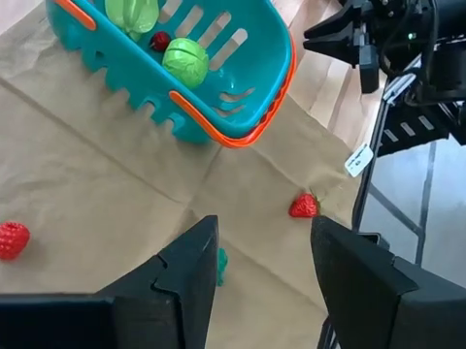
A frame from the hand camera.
### Looking down from my wrist, is the raspberry at [11, 240] off to my left?
1. No 2. Yes
2. Yes

### How far forward is the raspberry at [11, 240], measured from the fingertips along where the gripper points?
1. 213 millimeters 2. 48 millimeters 3. 23 millimeters 4. 101 millimeters
4. 101 millimeters

### How far should the fingers shift up or down, in the wrist frame, to be in line with the raspberry at [11, 240]?
1. down: 66 millimeters 2. up: 66 millimeters
1. down: 66 millimeters

